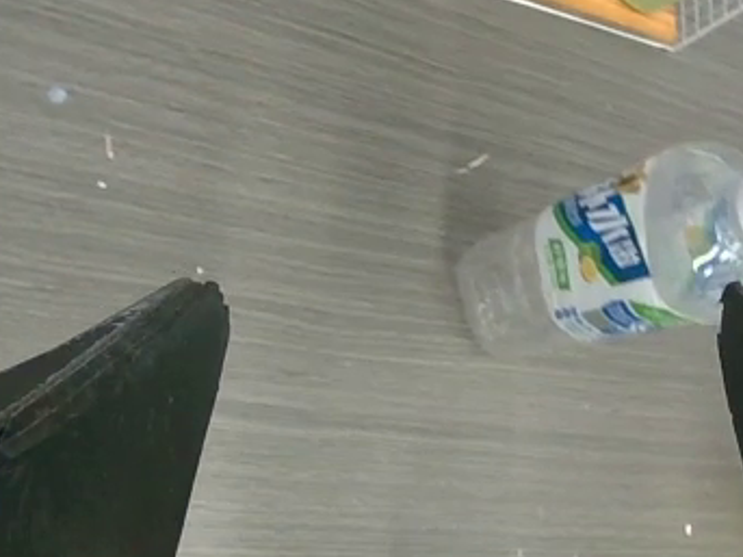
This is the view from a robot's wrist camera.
**The bottle near column 640, row 252 never gets reached by a sideways scan starting at the image centre if the scan goes which way, right or left?**
left

**Suppose a toy car drives from the bottle near column 640, row 252 straight to the photo's left side. Does it have to cross the middle of the photo?**
yes

